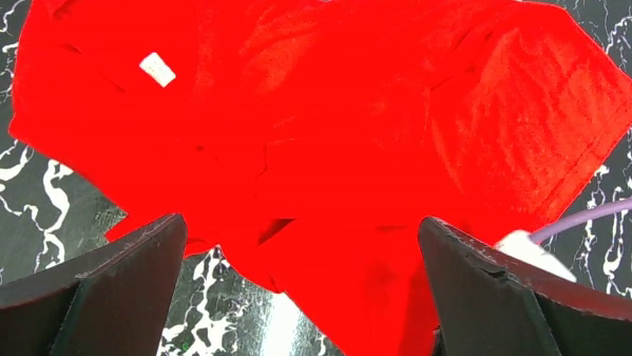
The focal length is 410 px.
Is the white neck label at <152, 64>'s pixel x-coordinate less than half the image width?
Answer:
yes
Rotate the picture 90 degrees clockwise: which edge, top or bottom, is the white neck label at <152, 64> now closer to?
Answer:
top
